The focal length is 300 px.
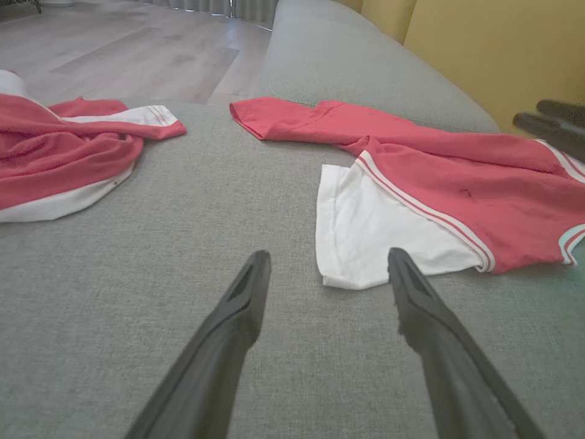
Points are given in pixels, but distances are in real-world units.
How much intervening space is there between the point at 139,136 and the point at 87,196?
0.285ft

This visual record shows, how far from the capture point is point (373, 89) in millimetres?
615

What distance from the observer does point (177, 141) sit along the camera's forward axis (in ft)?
1.03

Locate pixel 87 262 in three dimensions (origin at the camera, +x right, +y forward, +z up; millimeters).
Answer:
(-124, 192, -26)

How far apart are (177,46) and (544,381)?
2.39 metres

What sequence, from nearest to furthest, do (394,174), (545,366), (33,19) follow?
(545,366), (394,174), (33,19)

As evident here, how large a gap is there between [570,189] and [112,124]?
1.410 feet

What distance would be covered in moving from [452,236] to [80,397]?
0.25m

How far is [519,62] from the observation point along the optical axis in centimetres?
64.6

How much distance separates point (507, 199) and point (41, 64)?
197.5cm

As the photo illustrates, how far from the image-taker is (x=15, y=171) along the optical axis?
0.21 meters

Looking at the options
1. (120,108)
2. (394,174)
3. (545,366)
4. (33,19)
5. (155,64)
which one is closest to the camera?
(545,366)

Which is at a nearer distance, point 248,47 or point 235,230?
point 235,230

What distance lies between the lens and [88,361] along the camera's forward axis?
0.495ft

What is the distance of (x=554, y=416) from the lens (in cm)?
13.9

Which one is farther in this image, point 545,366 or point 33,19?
point 33,19

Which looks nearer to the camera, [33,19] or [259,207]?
[259,207]

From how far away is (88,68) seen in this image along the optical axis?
1.52m

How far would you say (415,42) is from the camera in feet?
4.17

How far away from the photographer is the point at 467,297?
18.8cm

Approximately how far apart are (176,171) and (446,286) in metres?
0.23

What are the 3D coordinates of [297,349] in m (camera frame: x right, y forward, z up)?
(0.003, 0.160, -0.071)

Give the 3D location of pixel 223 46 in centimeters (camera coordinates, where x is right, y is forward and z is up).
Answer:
(-47.6, 219.0, 121.4)
